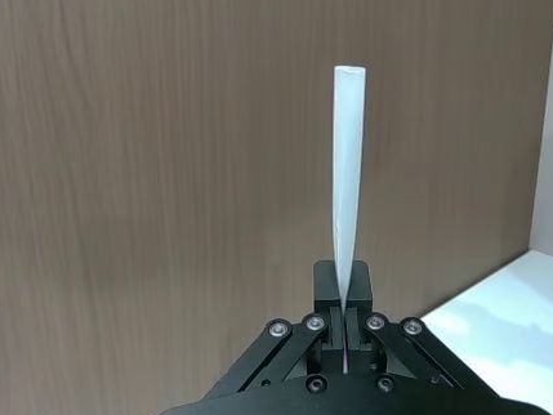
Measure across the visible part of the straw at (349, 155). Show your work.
Physical size ≈ 6.9 cm
Edge pixels: (349, 66), (349, 288)
Apparent size = 288 - 66 = 222 px
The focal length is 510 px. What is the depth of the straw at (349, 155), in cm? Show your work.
Depth = focal length * physical size / apparent size = 510 * 6.9 / 222 = 15.9 cm
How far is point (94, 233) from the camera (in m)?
0.333
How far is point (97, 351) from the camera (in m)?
0.351
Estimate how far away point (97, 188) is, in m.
0.327
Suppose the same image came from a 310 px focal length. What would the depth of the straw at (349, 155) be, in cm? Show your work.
Depth = focal length * physical size / apparent size = 310 * 6.9 / 222 = 9.6 cm
